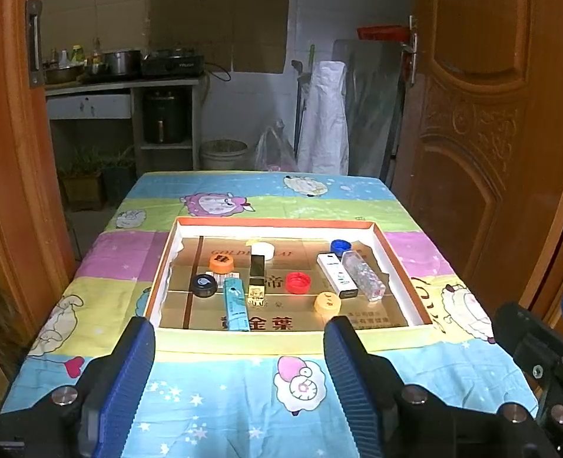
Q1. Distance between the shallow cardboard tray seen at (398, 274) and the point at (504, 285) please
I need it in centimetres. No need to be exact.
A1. 43 centimetres

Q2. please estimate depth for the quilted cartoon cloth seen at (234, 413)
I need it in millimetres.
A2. 281 millimetres

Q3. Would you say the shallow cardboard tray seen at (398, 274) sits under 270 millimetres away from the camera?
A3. no

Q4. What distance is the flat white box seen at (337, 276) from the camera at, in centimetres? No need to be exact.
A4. 44 centimetres

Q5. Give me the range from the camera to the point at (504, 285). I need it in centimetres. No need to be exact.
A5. 69 centimetres

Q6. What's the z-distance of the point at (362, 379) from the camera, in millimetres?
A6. 87 millimetres

